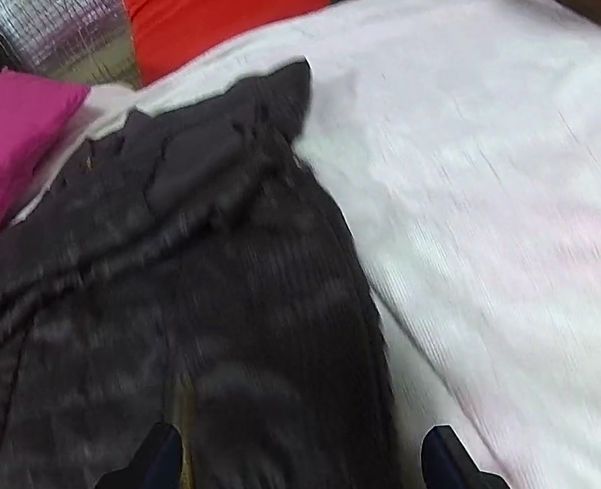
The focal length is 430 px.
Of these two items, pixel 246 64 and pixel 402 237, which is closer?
pixel 402 237

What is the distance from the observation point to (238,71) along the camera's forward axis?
0.553 m

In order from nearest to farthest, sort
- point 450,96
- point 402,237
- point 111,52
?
point 402,237 < point 450,96 < point 111,52

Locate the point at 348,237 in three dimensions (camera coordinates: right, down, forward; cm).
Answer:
(2.5, -0.4, 22.8)

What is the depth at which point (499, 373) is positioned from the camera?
16.3 cm

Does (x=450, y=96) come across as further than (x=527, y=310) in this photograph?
Yes

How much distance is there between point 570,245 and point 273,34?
580 millimetres

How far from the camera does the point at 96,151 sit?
0.521m

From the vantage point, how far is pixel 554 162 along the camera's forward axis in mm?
237

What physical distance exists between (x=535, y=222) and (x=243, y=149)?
0.611 feet

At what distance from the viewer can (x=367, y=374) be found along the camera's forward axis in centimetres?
16.5

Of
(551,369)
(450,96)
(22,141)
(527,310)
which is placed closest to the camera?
(551,369)

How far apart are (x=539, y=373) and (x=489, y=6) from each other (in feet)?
1.548

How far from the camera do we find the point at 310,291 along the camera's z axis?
0.207 m

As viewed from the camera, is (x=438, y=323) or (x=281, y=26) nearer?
(x=438, y=323)

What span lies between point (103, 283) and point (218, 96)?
239 millimetres

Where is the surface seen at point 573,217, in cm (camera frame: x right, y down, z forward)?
(14.9, -2.1, 20.5)

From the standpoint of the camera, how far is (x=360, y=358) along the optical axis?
17.1 cm

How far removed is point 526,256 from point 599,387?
7.9cm

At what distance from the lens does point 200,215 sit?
261 mm

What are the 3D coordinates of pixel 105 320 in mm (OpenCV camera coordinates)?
(-129, 47, 262)

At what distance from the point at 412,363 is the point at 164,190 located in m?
0.194

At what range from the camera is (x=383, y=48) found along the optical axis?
43.2 cm
